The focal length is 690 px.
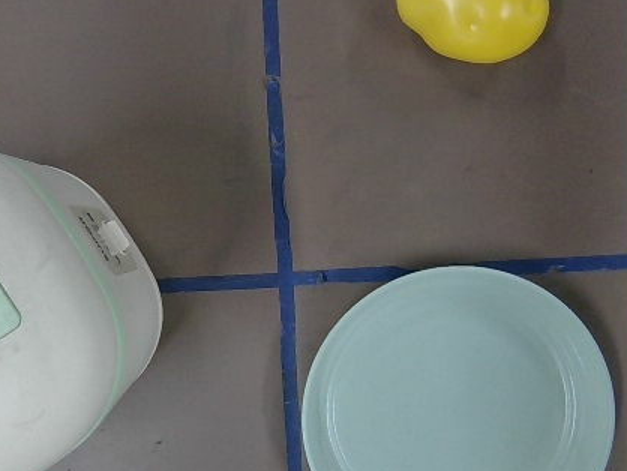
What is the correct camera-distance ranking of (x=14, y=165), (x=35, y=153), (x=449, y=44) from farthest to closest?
(x=35, y=153)
(x=449, y=44)
(x=14, y=165)

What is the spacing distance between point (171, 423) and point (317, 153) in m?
0.214

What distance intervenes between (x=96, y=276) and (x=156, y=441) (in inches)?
7.93

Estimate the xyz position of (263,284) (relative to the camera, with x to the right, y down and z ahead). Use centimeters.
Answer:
(-3.5, 3.4, 47.6)

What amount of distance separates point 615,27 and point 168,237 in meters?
0.327

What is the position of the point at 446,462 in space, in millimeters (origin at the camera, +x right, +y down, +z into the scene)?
(91, 156, 476)

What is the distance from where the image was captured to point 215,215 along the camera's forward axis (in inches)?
18.63

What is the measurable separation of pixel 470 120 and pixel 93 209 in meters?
0.252

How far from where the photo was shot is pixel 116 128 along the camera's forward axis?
0.470 metres

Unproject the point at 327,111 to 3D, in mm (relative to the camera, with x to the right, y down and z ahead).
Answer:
(9, -83, 472)

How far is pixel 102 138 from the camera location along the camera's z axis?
1.541 ft

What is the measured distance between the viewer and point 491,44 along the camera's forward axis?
43.4 cm

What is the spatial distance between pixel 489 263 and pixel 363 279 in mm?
86

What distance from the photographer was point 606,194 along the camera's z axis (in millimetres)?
478

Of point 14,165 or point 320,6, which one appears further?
point 320,6

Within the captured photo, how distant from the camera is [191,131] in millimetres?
471

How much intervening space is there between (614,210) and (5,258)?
38.3cm

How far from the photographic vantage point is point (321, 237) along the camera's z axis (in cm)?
47.6

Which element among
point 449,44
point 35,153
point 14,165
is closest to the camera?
point 14,165

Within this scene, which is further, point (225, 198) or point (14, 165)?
point (225, 198)

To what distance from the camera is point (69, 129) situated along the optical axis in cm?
46.9

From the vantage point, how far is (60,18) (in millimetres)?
466
